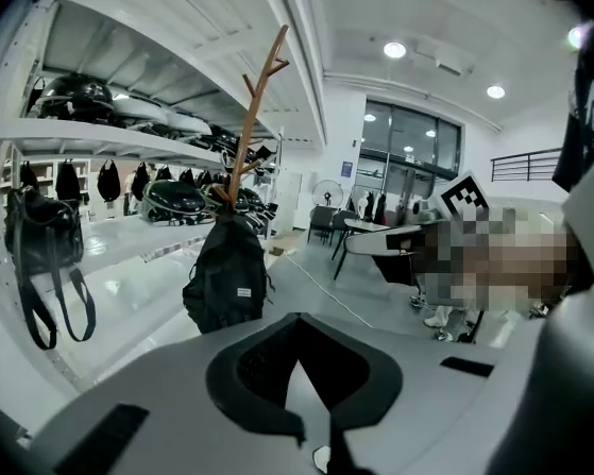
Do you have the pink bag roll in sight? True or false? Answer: false
Is it point (x=276, y=271) or point (x=395, y=105) that's closer to the camera? Answer: point (x=276, y=271)
Checking: how far is point (x=388, y=98) from my camera right now? Answer: around 12.3 ft
How far away from the viewer does the rack at pixel (x=254, y=109) sit? Answer: around 1.5 ft
